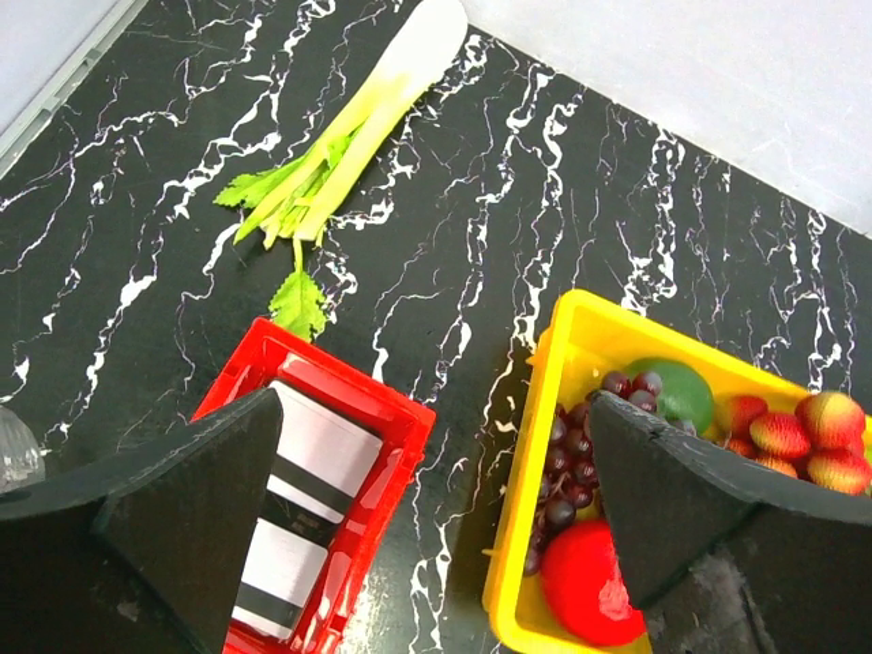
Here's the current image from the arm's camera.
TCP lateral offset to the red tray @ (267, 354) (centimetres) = left: 10.2
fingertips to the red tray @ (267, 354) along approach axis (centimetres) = 11.6
